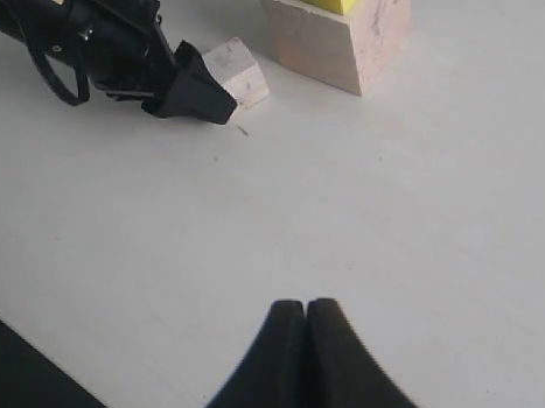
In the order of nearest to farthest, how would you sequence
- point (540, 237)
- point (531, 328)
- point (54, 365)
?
point (531, 328) → point (540, 237) → point (54, 365)

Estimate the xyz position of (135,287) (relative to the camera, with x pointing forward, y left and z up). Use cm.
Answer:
(42.0, 9.7, -5.9)

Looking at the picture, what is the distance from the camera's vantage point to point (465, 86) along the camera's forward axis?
42.9cm

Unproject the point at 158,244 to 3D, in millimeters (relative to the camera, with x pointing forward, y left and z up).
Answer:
(432, 84, -30)

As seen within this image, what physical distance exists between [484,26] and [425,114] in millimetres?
97

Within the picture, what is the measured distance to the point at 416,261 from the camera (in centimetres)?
37.5

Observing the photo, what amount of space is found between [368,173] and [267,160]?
79 mm

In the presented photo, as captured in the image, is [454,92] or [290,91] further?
[290,91]

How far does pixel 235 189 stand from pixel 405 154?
130 mm

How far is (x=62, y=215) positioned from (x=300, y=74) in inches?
8.79

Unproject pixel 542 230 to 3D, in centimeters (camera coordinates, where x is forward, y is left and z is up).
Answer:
(36.3, -17.2, -1.7)

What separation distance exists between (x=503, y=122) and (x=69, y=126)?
36.0cm

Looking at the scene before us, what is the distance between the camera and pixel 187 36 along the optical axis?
0.532 m

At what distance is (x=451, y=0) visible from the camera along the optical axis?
47.4cm

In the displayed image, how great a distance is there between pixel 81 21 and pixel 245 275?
0.641 feet

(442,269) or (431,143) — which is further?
(431,143)

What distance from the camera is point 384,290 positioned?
14.61 inches

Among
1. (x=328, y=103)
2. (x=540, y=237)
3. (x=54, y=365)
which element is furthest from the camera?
(x=328, y=103)

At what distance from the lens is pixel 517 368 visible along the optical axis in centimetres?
33.0

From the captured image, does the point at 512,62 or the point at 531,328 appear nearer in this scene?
the point at 531,328

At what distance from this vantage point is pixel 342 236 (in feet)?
1.302

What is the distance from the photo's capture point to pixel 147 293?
415mm

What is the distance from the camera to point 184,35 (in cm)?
53.3
